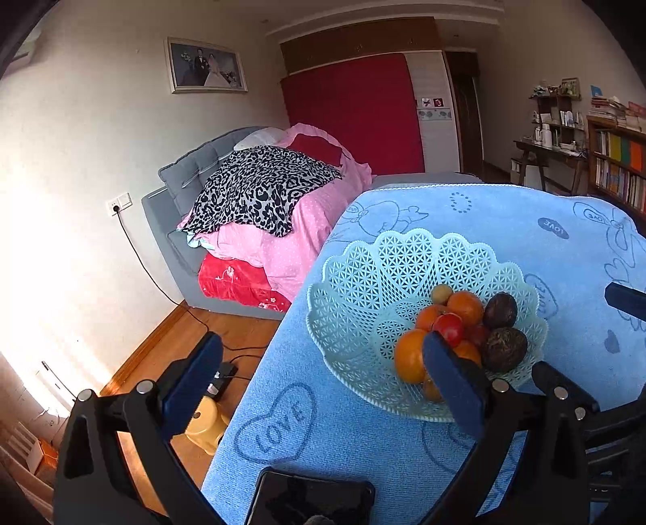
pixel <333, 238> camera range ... 0.421 meters
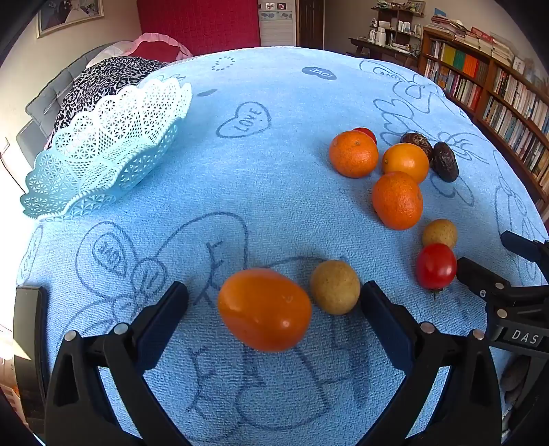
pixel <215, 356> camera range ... 0.087 meters
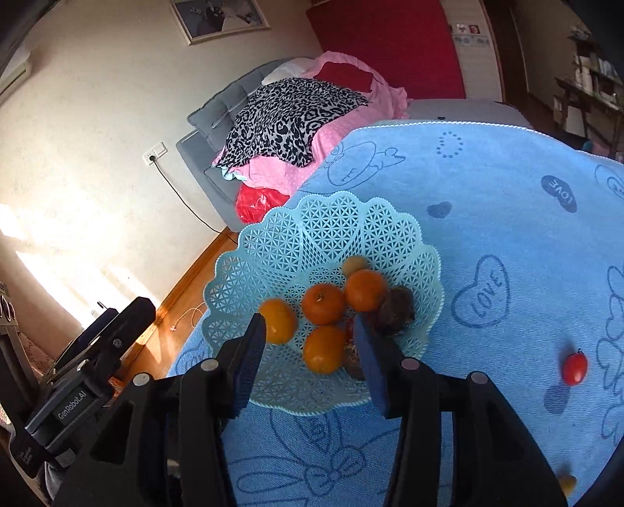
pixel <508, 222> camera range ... 0.207 meters
